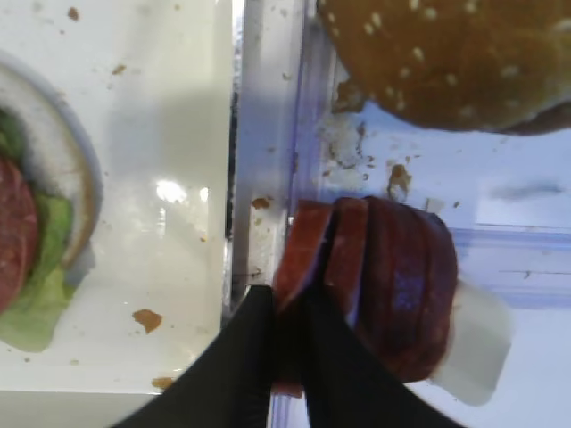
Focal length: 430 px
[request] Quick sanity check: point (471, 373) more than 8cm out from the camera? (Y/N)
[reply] Y
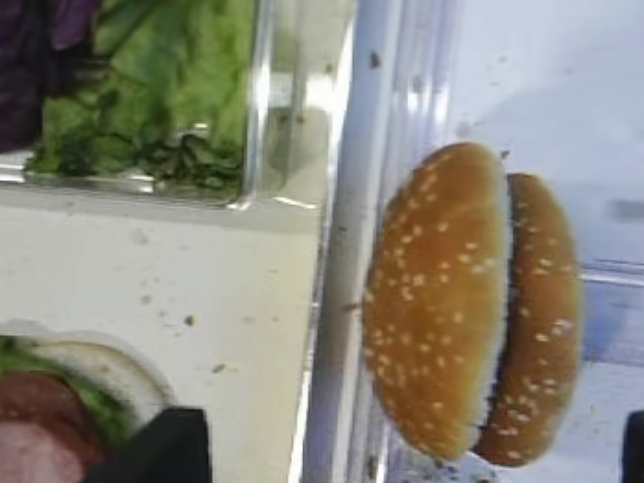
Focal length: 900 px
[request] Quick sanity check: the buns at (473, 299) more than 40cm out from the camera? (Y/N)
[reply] N
